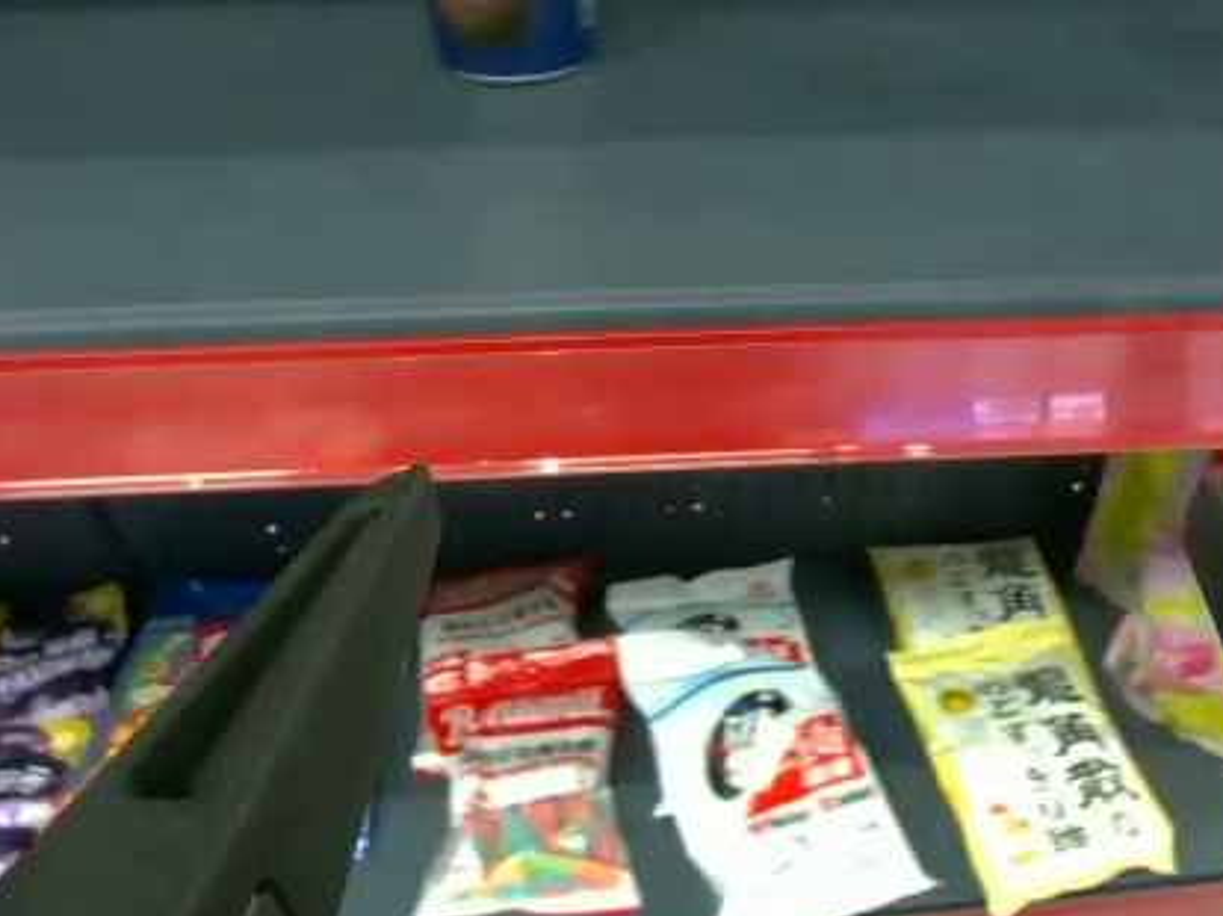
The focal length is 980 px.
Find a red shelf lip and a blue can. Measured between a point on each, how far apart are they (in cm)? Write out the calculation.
Red shelf lip: at (252, 415), depth ≈ 26.6 cm
Blue can: at (515, 42), depth ≈ 37.8 cm
Difference across the image ≈ 16.6 cm
Depth difference = 37.8 - 26.6 = 11.2 cm
Distance = √(difference across the image² + depth difference²) = √(16.6² + 11.2²) = 20.0 cm
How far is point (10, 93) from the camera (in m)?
0.386
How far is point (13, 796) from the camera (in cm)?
58.1
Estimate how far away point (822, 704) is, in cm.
58.3
